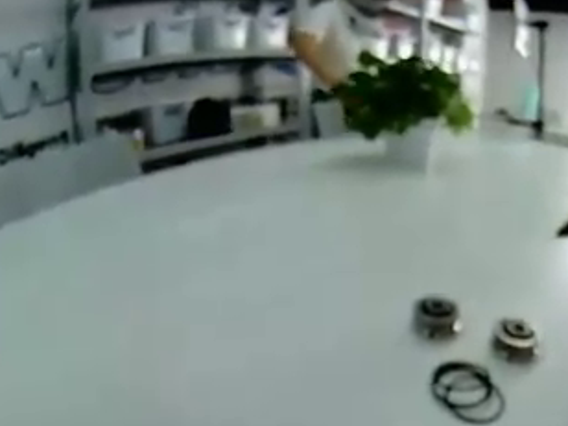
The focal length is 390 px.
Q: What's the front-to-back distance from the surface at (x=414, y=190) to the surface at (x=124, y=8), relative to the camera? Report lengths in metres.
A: 1.59
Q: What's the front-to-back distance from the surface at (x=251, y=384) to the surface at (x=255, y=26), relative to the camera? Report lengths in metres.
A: 2.10
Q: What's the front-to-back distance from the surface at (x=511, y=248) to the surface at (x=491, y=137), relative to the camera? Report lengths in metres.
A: 1.17
